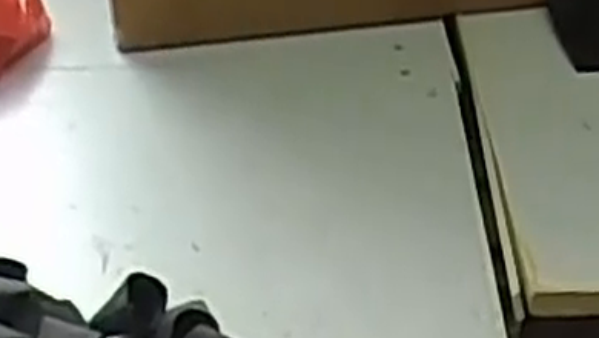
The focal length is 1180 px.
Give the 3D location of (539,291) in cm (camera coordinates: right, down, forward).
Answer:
(13.3, 6.8, 66.4)

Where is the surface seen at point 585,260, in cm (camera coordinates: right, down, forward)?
(16.3, 5.2, 68.2)

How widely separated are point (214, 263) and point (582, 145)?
10.66 inches

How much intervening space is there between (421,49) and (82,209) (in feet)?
1.03

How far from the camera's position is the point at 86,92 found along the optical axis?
2.872ft

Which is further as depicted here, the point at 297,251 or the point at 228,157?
the point at 228,157

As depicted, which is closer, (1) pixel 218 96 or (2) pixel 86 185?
(2) pixel 86 185

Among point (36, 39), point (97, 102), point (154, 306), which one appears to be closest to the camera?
point (154, 306)

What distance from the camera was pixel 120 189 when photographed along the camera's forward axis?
75.7 centimetres

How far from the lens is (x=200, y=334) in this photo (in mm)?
606

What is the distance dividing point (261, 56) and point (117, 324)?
0.36m

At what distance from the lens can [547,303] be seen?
667 mm

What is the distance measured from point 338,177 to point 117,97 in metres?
0.19

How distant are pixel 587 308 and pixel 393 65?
0.32 m

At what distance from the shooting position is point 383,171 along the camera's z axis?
79.2 cm

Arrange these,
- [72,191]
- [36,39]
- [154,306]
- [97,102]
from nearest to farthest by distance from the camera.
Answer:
[154,306] < [72,191] < [97,102] < [36,39]

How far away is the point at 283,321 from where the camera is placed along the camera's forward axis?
25.65 inches

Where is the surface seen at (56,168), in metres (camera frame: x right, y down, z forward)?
(-0.161, 0.000, 0.775)

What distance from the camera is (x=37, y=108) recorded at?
0.87 meters

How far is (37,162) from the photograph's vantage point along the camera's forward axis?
2.564 ft

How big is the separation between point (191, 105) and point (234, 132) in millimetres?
44

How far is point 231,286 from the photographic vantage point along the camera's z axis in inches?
26.62

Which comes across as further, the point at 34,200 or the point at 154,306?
the point at 34,200
